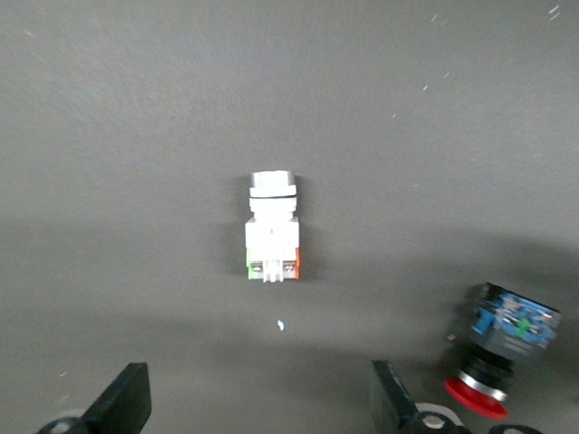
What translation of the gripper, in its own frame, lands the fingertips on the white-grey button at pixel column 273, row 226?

right by 0.3 cm, up by 6.6 cm and forward by 5.9 cm

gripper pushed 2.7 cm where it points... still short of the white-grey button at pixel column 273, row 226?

yep

